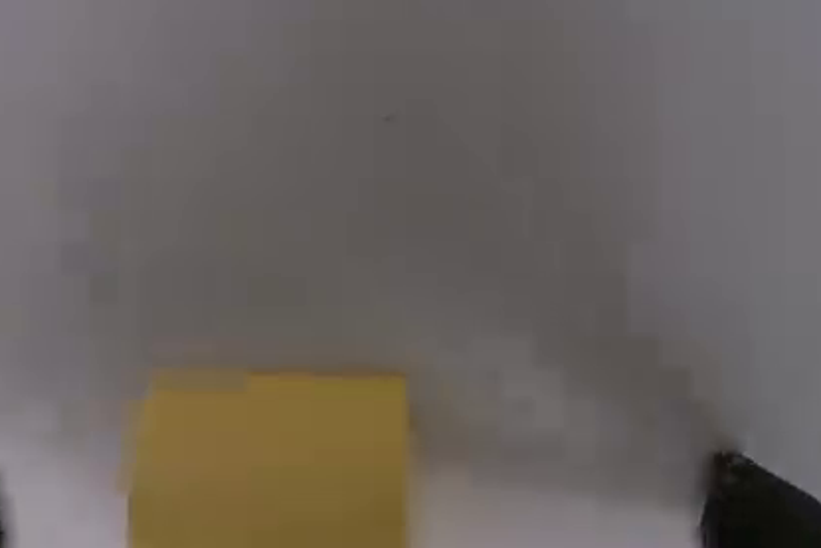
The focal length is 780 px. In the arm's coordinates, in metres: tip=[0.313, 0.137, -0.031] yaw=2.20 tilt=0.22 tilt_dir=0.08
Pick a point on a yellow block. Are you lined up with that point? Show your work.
Yellow block: pixel (275, 509)
Where the gripper would land: (350, 503)
Gap right in the image ≈ -0.007 m
Gap up in the image ≈ 0.007 m
Image right, in the arm's axes = (cos(yaw), sin(yaw)) = (cos(2.20), sin(2.20)) = (-0.589, 0.808)
Image up, in the arm's axes = (-sin(yaw), cos(yaw)) = (-0.808, -0.589)
Move = gap right × image right + gap up × image up = -0.007 × (-0.589, 0.808) + 0.007 × (-0.808, -0.589) = (-0.002, -0.010) m
New position = tip + move = (0.313, 0.137) + (-0.002, -0.010) = (0.311, 0.127) m
Length of the move = √((-0.002)² + (-0.010)²) = 0.010 m
Lined up (within 0.02 m)? 0.010 < 0.02, so yes
